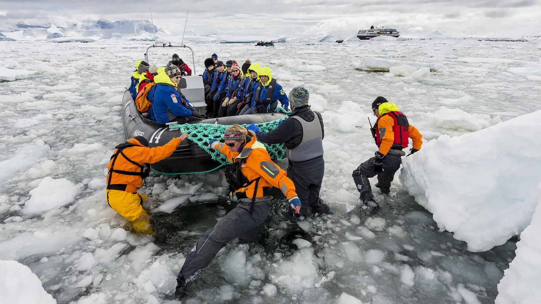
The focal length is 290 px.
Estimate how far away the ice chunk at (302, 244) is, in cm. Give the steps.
Edge pixels: (292, 242), (312, 244)
Real size ~ 19.4 cm
Size in the image = sqrt((312 - 292)**2 + (244 - 242)**2) = 20 px
Depth = focal length * real size / size in the image = 290 * 19.4 / 20 = 281.3 cm
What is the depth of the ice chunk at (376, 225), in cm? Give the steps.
Edge pixels: (364, 223), (385, 223)
Real size ~ 23.1 cm
Size in the image = 385 - 364 = 21 px
Depth = focal length * real size / size in the image = 290 * 23.1 / 21 = 319.0 cm
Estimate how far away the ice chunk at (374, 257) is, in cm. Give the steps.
Edge pixels: (364, 255), (384, 255)
Real size ~ 18.7 cm
Size in the image = 384 - 364 = 20 px
Depth = focal length * real size / size in the image = 290 * 18.7 / 20 = 271.1 cm
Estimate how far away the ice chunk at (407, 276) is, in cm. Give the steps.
Edge pixels: (407, 264), (407, 285)
Real size ~ 17.8 cm
Size in the image = 285 - 264 = 21 px
Depth = focal length * real size / size in the image = 290 * 17.8 / 21 = 245.8 cm
